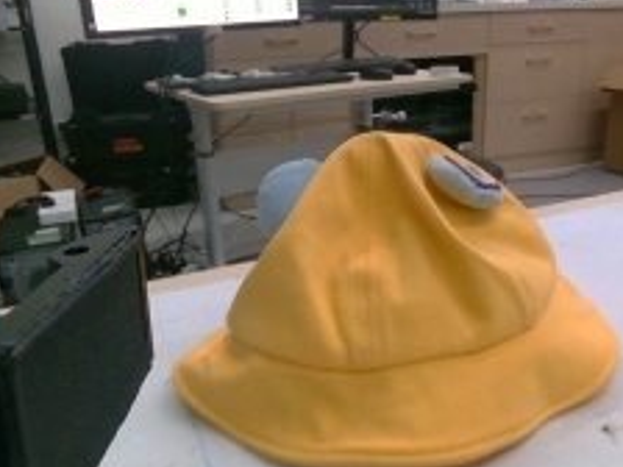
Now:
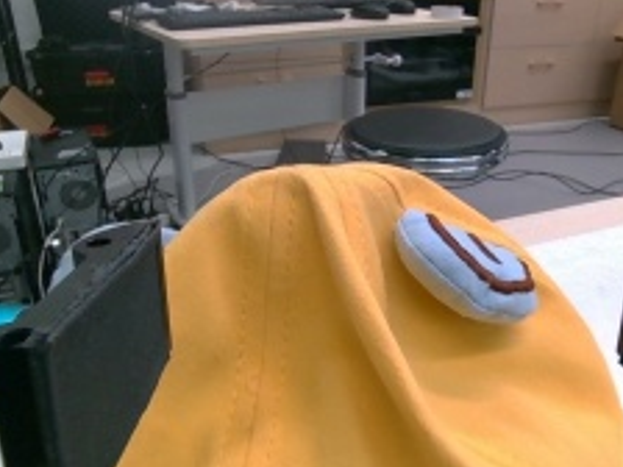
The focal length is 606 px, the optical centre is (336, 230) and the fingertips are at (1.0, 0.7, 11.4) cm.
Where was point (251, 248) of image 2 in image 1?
[359, 171]
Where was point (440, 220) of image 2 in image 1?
[450, 158]
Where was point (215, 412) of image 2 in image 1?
[347, 245]
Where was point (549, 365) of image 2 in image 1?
[513, 235]
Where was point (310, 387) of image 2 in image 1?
[391, 232]
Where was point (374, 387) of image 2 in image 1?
[423, 225]
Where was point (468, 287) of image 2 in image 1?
[465, 184]
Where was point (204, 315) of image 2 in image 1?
[339, 203]
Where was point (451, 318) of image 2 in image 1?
[457, 207]
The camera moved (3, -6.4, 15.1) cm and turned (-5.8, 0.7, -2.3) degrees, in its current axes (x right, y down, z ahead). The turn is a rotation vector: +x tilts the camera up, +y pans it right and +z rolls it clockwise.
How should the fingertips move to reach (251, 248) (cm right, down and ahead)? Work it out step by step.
Match in image 1: (359, 171)
Lens distortion: small
Without the rotation = (359, 171) rotated by (5.8, -0.7, 2.3) degrees = (356, 109)
Parallax in y = 109 - 248 = -139 px
Pixels from centre = 109 - 230 = -121 px
Depth = (focal length · move down - pixels from centre · move ahead) / parallax = (606 · (-6.4) - (-121) · 15.1) / (-139) = (-3878.4 - (-1827.1)) / (-139) = -2051.3 / (-139) = 14.8 cm
Right of the camera = (x - centre x) · depth / focal length = (251 - 336) · 14.8 / 606 = -2.1 cm
Down from the camera = (y - centre y) · depth / focal length = (248 - 230) · 14.8 / 606 = 0.4 cm
From the fingertips = (right, down, depth) - fingertips = (-2.1, 0.4, 14.8) - (1.0, 0.7, 11.4) = (-3.1, -0.3, 3.4) cm
Would the fingertips close on that exact spot? no
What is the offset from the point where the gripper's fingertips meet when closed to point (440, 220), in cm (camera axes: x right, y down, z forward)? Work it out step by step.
Match in image 1: (450, 158)
Lens distortion: small
Without the rotation = (450, 158) rotated by (5.8, -0.7, 2.3) degrees = (448, 100)
Parallax in y = 100 - 220 = -120 px
Pixels from centre = 100 - 230 = -130 px
Depth = (focal length · move down - pixels from centre · move ahead) / parallax = (606 · (-6.4) - (-130) · 15.1) / (-120) = (-3878.4 - (-1963)) / (-120) = -1915.4 / (-120) = 16.0 cm
Right of the camera = (x - centre x) · depth / focal length = (440 - 336) · 16.0 / 606 = 2.7 cm
Down from the camera = (y - centre y) · depth / focal length = (220 - 230) · 16.0 / 606 = -0.3 cm
From the fingertips = (right, down, depth) - fingertips = (2.7, -0.3, 16.0) - (1.0, 0.7, 11.4) = (1.7, -1.0, 4.6) cm
Would the fingertips close on that exact spot? no
